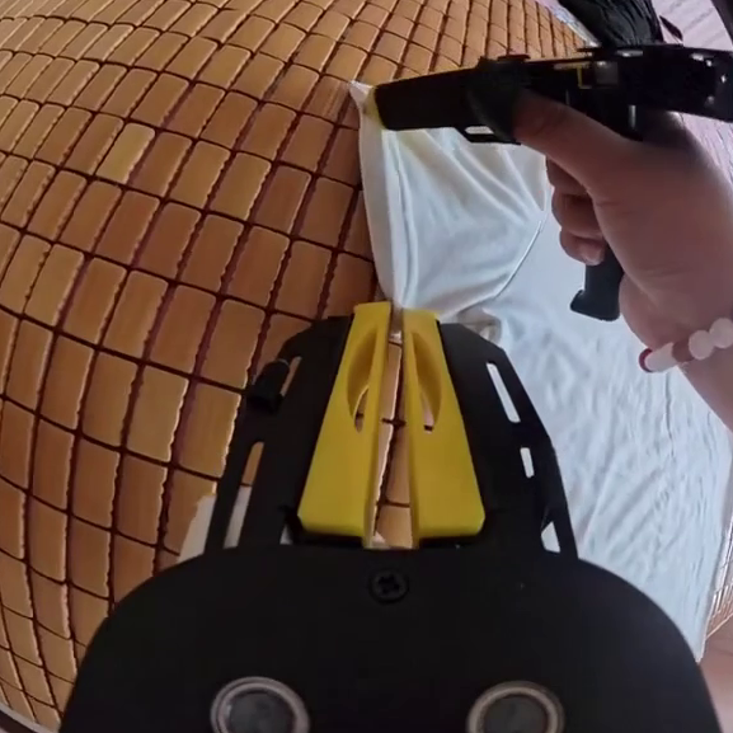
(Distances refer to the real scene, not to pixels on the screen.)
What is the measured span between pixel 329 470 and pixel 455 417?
3.1 centimetres

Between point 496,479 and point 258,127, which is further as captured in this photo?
point 258,127

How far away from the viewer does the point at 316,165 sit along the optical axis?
16.4cm

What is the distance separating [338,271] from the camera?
16.4cm

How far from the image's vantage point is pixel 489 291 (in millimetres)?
182

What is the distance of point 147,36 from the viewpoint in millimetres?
136

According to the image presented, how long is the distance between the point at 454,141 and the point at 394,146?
4.4cm

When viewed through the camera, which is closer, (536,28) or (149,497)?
(149,497)

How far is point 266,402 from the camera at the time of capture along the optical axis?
0.09 metres

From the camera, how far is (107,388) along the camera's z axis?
0.13m

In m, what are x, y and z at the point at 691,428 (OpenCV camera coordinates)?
(0.302, 0.074, 0.249)

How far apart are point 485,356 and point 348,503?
0.05m

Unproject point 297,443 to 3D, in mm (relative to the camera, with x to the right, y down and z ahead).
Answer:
(-15, 17, 78)

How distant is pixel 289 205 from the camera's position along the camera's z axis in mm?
159

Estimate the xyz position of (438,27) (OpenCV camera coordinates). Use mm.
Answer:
(54, -277, 202)

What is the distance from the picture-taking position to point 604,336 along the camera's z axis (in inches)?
8.40

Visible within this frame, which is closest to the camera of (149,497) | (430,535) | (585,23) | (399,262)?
(430,535)

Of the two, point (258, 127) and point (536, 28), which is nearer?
point (258, 127)

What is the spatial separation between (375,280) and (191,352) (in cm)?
9.1

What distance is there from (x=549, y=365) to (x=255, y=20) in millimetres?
294

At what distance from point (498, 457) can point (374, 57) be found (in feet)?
0.81

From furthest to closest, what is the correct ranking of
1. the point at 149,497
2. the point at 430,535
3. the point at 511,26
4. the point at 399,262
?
the point at 511,26 > the point at 399,262 > the point at 149,497 > the point at 430,535

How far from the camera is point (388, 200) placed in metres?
0.16
